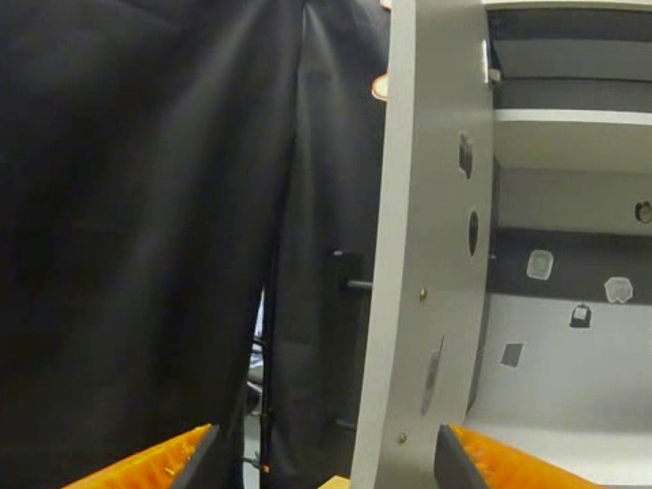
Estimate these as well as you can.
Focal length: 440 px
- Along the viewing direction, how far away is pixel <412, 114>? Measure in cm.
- About 19.3 cm.
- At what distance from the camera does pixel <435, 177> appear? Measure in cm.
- About 22.9 cm.
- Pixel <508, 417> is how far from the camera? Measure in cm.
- About 62.0 cm.
